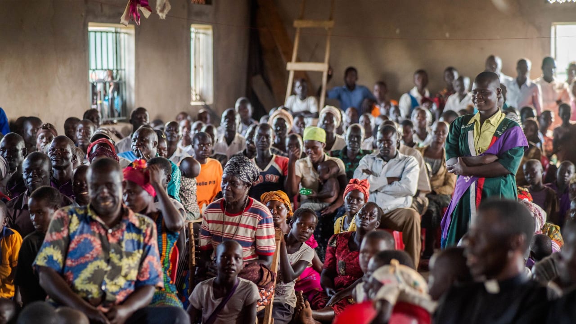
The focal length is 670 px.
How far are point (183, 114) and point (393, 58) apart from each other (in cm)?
499

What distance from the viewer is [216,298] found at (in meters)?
3.91

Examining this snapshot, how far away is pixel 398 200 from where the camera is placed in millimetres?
6289

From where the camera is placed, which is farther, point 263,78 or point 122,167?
point 263,78

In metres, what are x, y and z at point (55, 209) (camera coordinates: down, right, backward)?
(0.28, -1.38, -3.97)

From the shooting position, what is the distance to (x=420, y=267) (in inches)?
277

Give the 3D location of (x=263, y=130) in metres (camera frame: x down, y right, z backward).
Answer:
(-0.30, -0.24, -6.45)

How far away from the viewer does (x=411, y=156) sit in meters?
6.32

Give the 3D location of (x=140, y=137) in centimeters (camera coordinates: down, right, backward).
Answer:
(-20, -118, -535)

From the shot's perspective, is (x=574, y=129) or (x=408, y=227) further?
(x=574, y=129)

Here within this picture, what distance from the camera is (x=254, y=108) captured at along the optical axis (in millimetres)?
13773

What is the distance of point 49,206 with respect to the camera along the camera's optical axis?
3.92 m

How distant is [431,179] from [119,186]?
4.76m

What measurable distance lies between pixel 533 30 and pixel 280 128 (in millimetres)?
7027

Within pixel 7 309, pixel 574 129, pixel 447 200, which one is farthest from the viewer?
pixel 574 129

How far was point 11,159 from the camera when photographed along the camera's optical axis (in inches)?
226

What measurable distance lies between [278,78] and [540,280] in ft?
36.5

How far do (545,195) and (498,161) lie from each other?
9.16ft

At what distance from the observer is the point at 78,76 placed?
30.2 feet

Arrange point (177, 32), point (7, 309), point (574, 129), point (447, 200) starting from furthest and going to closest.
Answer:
point (177, 32) → point (574, 129) → point (447, 200) → point (7, 309)

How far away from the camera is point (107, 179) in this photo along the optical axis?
123 inches

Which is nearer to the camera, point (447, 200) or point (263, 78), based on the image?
point (447, 200)

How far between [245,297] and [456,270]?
1564 mm
